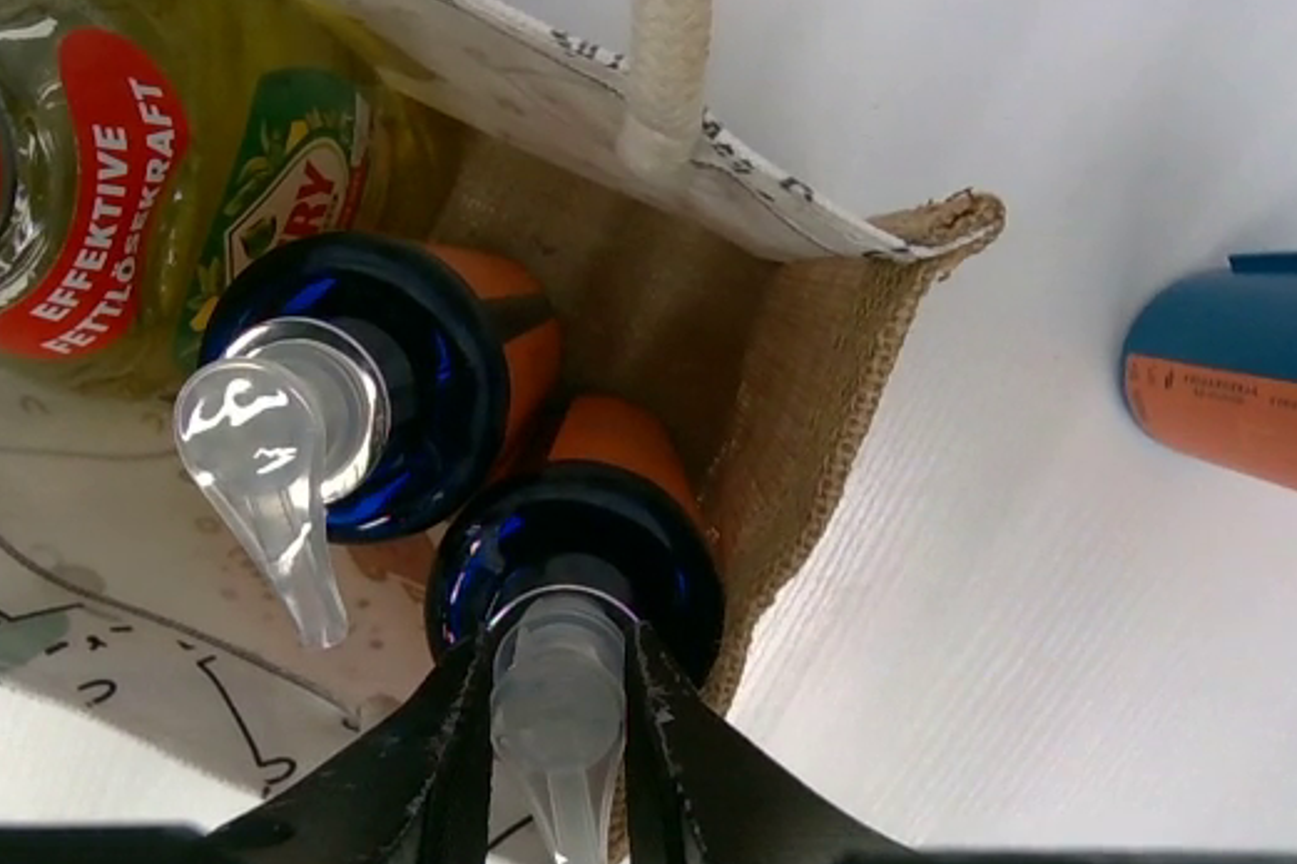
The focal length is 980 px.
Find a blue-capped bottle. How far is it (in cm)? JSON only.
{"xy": [377, 372], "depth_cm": 14.5}
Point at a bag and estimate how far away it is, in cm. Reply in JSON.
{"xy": [23, 529], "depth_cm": 19.5}
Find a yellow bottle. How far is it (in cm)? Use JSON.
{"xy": [51, 163], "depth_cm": 12.5}
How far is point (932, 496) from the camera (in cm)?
30.5
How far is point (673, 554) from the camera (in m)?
0.17
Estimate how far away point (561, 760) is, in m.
0.13
